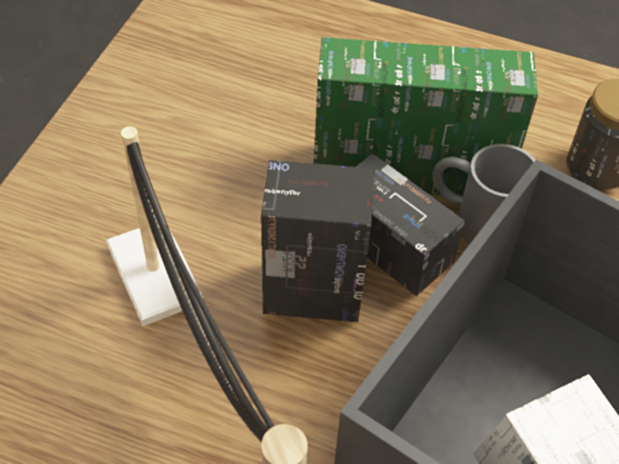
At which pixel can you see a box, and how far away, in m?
(315, 240), 0.825 m

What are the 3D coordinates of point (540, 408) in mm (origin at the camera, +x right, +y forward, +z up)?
(177, 734, -135)

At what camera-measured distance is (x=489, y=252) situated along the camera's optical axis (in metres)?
0.819

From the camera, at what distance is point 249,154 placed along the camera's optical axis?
3.455 ft

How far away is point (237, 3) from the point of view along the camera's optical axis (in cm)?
120.4

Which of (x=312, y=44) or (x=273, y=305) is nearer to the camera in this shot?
(x=273, y=305)

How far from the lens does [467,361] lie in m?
0.901

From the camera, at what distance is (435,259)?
3.018 ft

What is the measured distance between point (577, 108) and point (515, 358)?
0.352 meters

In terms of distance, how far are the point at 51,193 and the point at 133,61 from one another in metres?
0.214

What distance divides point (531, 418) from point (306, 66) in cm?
56.0

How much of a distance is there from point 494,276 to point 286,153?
0.923 ft

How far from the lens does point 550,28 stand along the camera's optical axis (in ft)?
7.059

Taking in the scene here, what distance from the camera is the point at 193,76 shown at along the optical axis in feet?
3.685

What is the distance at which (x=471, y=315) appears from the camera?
90.4 cm

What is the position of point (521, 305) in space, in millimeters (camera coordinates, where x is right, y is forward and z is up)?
(208, 940, -73)

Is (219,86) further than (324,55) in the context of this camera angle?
Yes

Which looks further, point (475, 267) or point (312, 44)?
point (312, 44)
